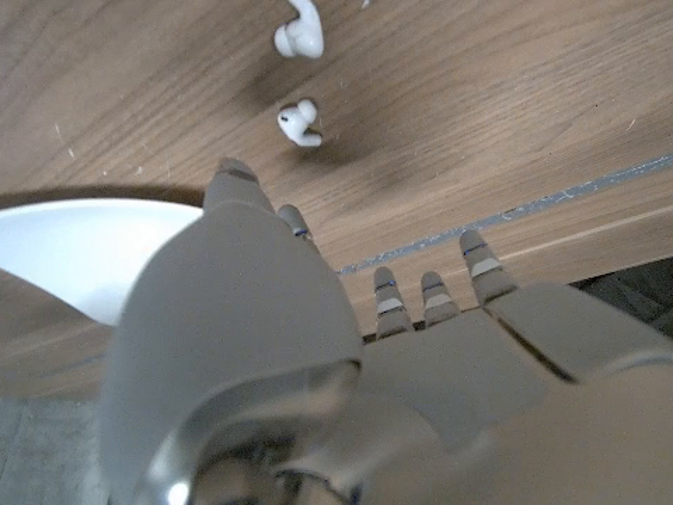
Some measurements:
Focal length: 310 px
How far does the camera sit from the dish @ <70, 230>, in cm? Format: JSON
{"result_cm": 24.8}
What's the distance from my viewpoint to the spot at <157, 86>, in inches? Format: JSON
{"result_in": 6.9}
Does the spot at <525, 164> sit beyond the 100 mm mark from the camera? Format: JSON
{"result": true}
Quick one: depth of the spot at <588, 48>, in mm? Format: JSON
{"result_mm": 169}
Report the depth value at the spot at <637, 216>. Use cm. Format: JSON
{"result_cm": 32.0}
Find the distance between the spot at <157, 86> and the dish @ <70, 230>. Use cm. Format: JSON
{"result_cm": 14.3}
